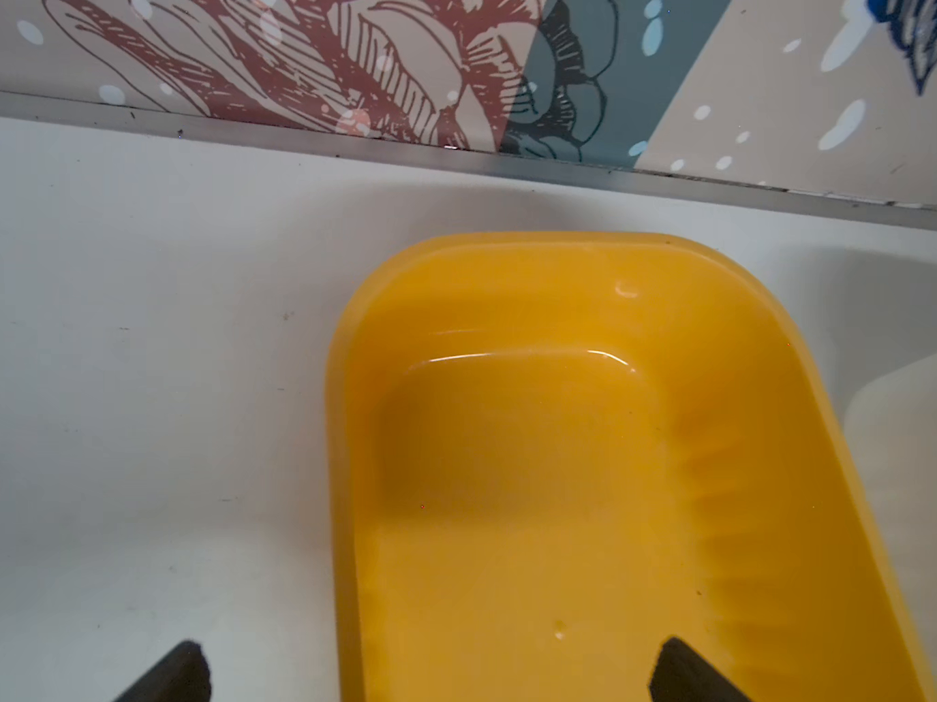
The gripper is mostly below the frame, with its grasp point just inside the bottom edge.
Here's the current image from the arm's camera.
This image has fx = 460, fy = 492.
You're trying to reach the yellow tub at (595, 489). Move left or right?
right
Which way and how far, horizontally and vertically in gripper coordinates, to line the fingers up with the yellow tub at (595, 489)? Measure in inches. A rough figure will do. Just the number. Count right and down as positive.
3, 1
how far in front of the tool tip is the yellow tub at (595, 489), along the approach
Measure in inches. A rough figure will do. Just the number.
4
